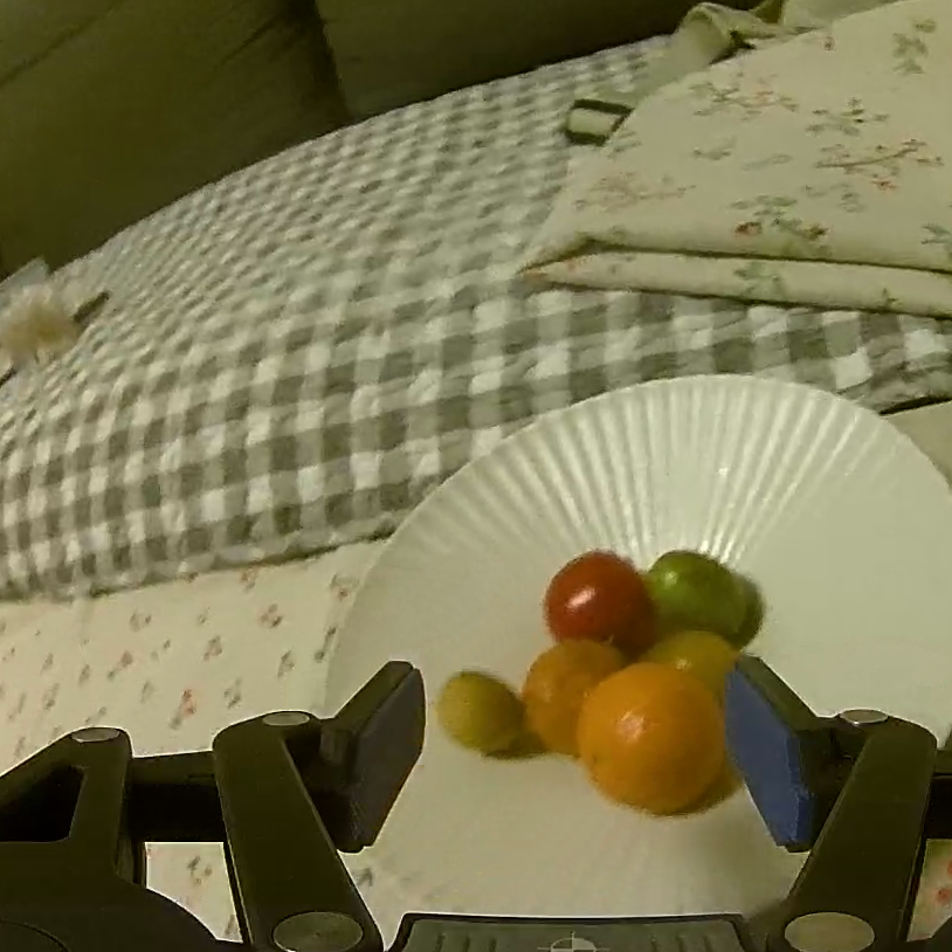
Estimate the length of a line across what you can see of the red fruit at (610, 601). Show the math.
Actual span: about 3.5 cm
Endpoints: (546, 591), (652, 609)
Apparent span = sqrt((652 - 546)^2 + (609 - 591)^2) = 108 px
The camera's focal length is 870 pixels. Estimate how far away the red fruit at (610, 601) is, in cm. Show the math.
Depth = focal length * actual span / apparent span = 870 * 3.5 / 108 = 28.2 cm
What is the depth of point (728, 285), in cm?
34.1
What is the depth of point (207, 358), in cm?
45.1
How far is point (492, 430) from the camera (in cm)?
36.2
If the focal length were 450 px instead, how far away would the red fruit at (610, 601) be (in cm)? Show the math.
Depth = focal length * actual span / apparent span = 450 * 3.5 / 108 = 14.6 cm
